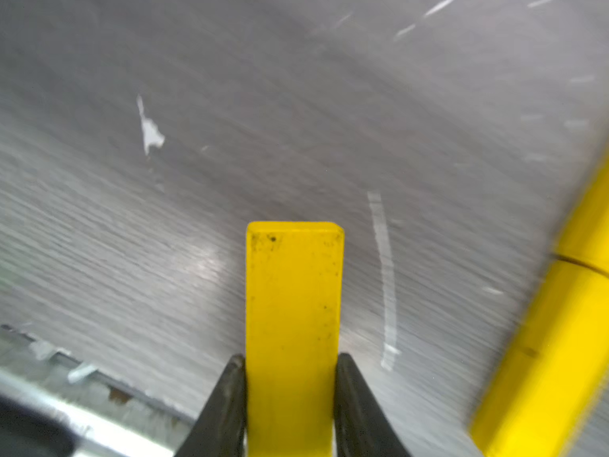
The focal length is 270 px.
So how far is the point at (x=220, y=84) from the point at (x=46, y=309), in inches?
4.4in.

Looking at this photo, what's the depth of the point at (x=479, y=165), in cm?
11.5cm.

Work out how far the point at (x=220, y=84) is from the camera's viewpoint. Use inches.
3.9in.

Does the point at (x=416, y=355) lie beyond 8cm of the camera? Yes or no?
Yes.

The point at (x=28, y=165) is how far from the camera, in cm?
9.4cm.

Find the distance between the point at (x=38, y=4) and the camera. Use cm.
8.6cm.

